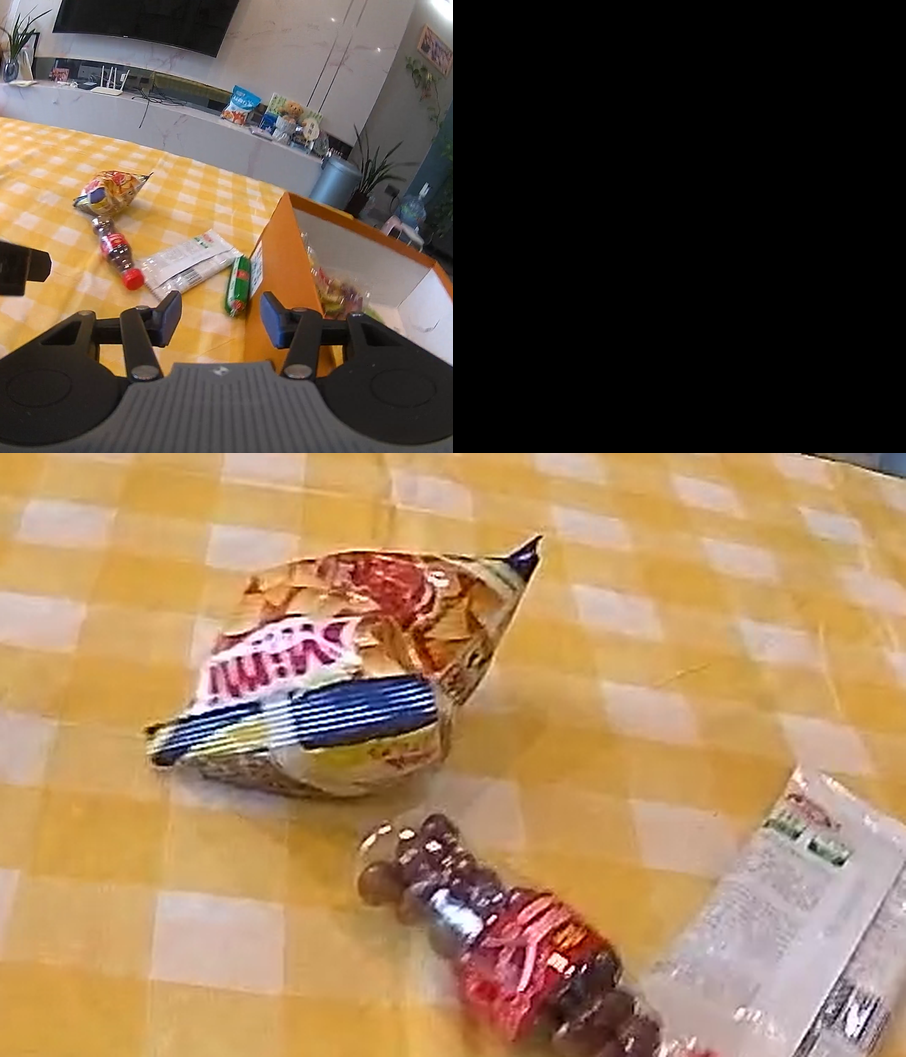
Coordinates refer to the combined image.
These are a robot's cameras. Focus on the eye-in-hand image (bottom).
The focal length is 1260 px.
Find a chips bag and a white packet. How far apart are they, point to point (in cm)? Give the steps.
Chips bag: pixel (337, 680), depth ≈ 27.8 cm
White packet: pixel (811, 954), depth ≈ 30.5 cm
Offset in the image plane ≈ 13.2 cm
Depth offset = 30.5 - 27.8 = 2.7 cm
Distance = √(offset in the image plane² + depth offset²) = √(13.2² + 2.7²) = 13.5 cm
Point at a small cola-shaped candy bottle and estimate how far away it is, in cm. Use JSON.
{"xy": [530, 969], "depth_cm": 26.0}
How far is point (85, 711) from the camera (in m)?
0.320
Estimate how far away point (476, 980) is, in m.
0.271
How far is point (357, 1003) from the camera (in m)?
0.275
